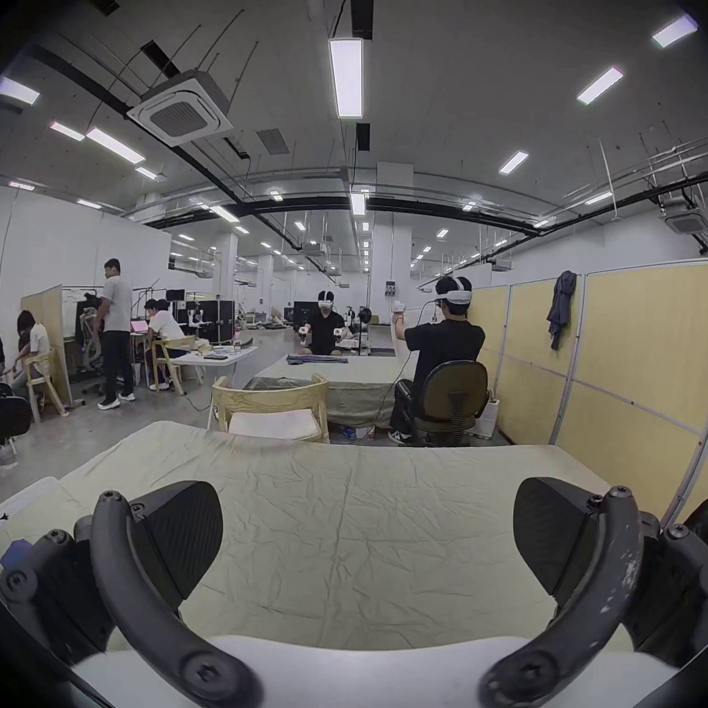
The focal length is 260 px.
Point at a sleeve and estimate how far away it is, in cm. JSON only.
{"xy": [416, 335], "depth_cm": 159.5}
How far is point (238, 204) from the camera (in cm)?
517.1
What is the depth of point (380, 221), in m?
6.192
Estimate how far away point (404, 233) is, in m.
6.278
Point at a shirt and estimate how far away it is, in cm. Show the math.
Pixel: (453, 340)
Edge pixels: (418, 359), (482, 346)
Span in the image = √((482 − 418)² + (359 − 346)²) = 65 px
Real span ≈ 41.1 cm
Depth = focal length × real span ÷ span in the image = 260 × 41.1 ÷ 65 = 164.4 cm
